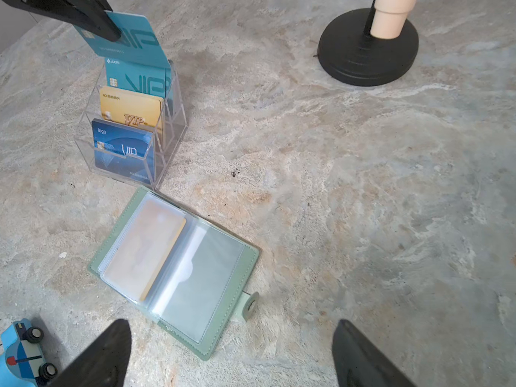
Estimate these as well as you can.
If the gripper moved right, as seen from its wrist camera, would that carry it toward the blue toy car? -> no
If the robot turned its wrist camera as little as possible so that the blue toy car just slipped out of view, would it turn right or left? -> right
